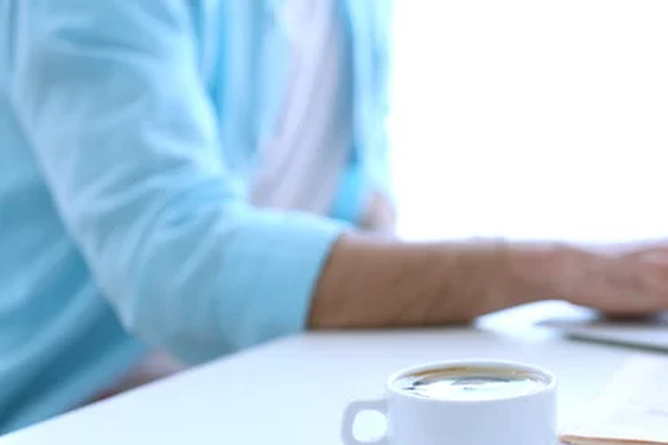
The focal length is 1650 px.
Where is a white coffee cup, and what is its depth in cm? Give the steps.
Location: (464, 429)
Endpoints: (341, 428), (557, 431)
Apparent size = sqrt((557 - 341)^2 + (431 - 428)^2) = 216 px
Actual size ≈ 10.6 cm
Depth = focal length * actual size / apparent size = 1650 * 10.6 / 216 = 81.0 cm
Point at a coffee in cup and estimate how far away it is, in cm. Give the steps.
Location: (471, 383)
Endpoints: (396, 383), (547, 381)
Apparent size = sqrt((547 - 396)^2 + (383 - 381)^2) = 151 px
Actual size ≈ 7.7 cm
Depth = focal length * actual size / apparent size = 1650 * 7.7 / 151 = 84.1 cm
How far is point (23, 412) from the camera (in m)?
1.267
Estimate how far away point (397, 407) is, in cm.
81.7
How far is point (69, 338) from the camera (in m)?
1.314
